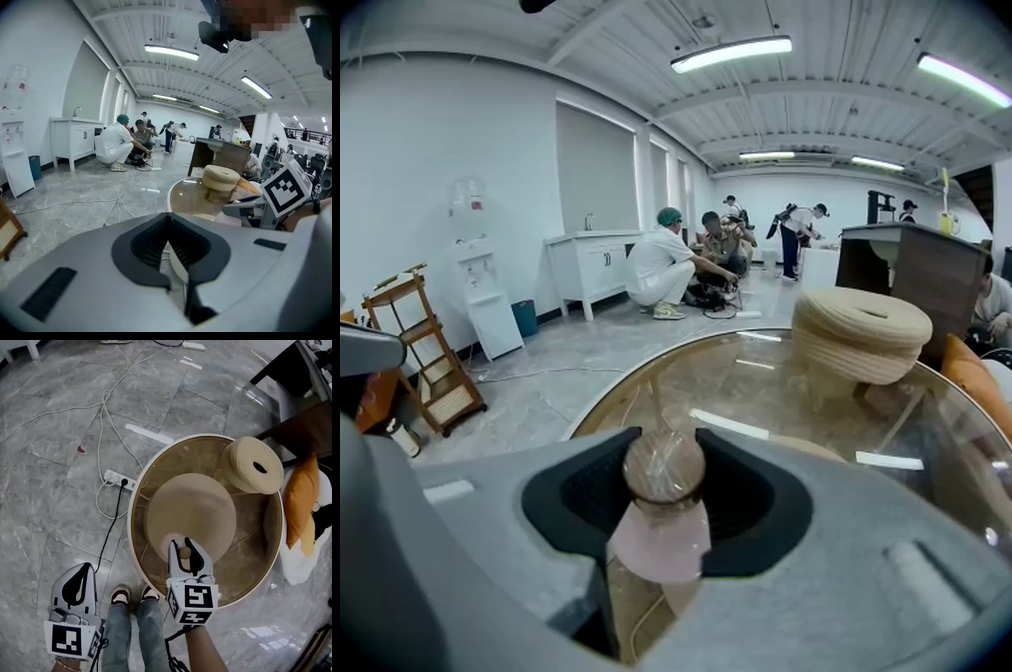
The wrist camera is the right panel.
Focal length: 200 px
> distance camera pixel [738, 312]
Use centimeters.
It's 167.5 centimeters away.
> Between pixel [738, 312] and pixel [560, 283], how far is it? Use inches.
About 66.1 inches.
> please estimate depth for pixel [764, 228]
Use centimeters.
Roughly 443.3 centimeters from the viewpoint.
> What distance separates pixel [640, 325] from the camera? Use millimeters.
1562 millimeters.
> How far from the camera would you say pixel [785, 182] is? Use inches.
143.9 inches.
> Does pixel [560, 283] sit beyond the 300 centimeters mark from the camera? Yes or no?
No.
